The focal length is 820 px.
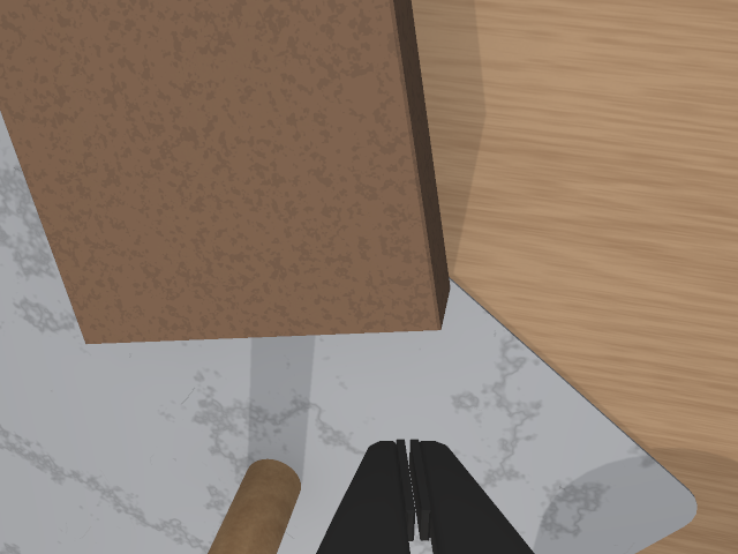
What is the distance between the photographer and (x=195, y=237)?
22.4cm

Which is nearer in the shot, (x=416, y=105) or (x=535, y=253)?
(x=416, y=105)

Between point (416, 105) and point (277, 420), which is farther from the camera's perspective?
point (277, 420)

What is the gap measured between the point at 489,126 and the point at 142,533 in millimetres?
214

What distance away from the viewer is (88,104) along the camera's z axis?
0.211m

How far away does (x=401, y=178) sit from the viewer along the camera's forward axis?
0.204m

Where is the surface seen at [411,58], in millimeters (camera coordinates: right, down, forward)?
(10, -54, 203)

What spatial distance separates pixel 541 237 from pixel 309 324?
70 millimetres

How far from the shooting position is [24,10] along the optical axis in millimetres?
202

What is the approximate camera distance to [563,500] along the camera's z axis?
0.275 meters

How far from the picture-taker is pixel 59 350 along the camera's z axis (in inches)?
11.31

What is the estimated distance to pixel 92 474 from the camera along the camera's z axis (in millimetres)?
314

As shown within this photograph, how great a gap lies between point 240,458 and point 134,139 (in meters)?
0.131

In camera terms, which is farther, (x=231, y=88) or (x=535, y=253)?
(x=535, y=253)

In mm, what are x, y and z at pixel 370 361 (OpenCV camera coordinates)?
(1, 27, 264)

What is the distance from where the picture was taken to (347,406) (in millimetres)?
274

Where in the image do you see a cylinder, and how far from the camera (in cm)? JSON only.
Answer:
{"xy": [258, 510], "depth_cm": 26.8}

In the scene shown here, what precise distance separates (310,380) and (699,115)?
0.463ft
